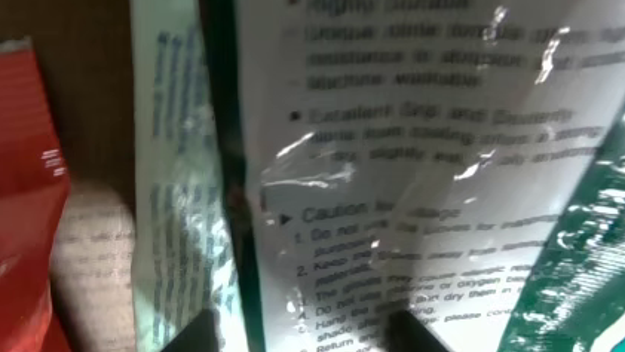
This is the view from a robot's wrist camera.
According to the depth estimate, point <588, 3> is 75 millimeters from the camera.
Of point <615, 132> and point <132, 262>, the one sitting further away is point <132, 262>.
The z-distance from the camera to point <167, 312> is 100 millimeters.
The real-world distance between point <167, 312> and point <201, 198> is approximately 30 millimeters.
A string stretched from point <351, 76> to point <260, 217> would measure 29 millimeters.
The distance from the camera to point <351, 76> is 75 millimeters.
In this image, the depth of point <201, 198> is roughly 86 millimeters.
